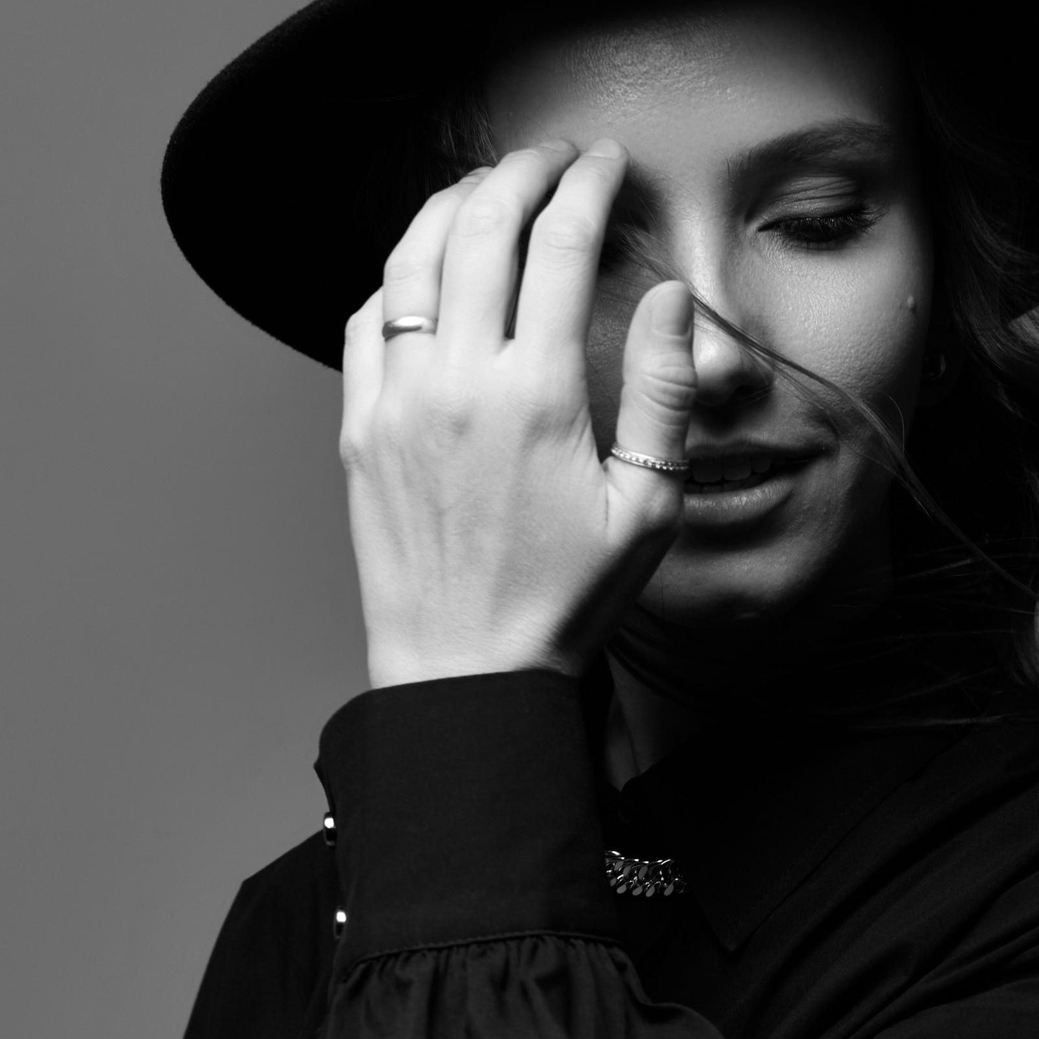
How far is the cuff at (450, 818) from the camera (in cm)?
104.0
